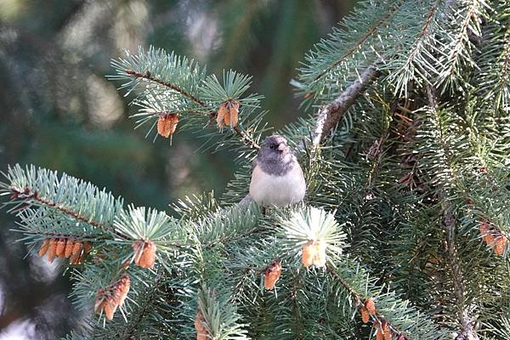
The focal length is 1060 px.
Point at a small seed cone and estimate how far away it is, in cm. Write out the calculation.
Pixel: (123, 288)
Opposite edges: (119, 305), (126, 274)
Apparent span = sqrt((126 - 119)**2 + (305 - 274)**2) = 32 px
Physical span ~ 3.2 cm
Depth = focal length * physical span / apparent span = 1060 * 3.2 / 32 = 106.0 cm
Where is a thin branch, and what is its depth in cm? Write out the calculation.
Pixel: (59, 208)
Opposite edges: (9, 187), (128, 237)
Apparent span = sqrt((128 - 9)**2 + (237 - 187)**2) = 129 px
Physical span ~ 12.9 cm
Depth = focal length * physical span / apparent span = 1060 * 12.9 / 129 = 106.0 cm
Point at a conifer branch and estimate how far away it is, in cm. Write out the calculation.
Pixel: (193, 99)
Opposite edges: (125, 70), (259, 146)
Apparent span = sqrt((259 - 125)**2 + (146 - 70)**2) = 154 px
Physical span ~ 20.1 cm
Depth = focal length * physical span / apparent span = 1060 * 20.1 / 154 = 138.4 cm
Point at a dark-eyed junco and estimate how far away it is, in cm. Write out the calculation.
Pixel: (276, 175)
Opposite edges: (273, 136), (280, 206)
Apparent span = sqrt((280 - 273)**2 + (206 - 136)**2) = 70 px
Physical span ~ 9.3 cm
Depth = focal length * physical span / apparent span = 1060 * 9.3 / 70 = 140.8 cm
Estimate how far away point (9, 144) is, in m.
1.74
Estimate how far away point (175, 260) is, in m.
1.13
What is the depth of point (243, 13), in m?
1.72
